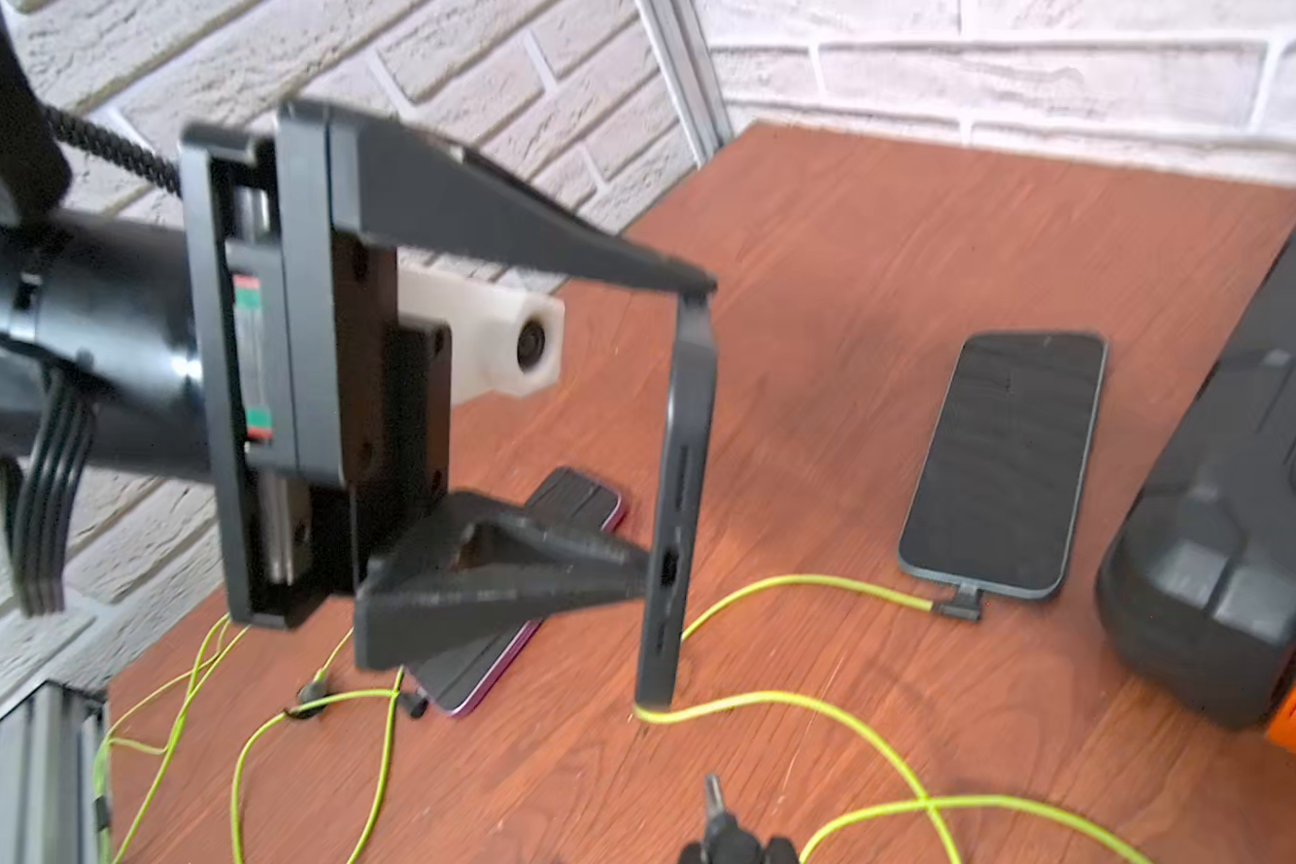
The phone at 990,525 less wide than 16 centimetres? (yes/no)
yes
Estimate how far from the lens the phone at 990,525 is. No need to be exact.
29 centimetres
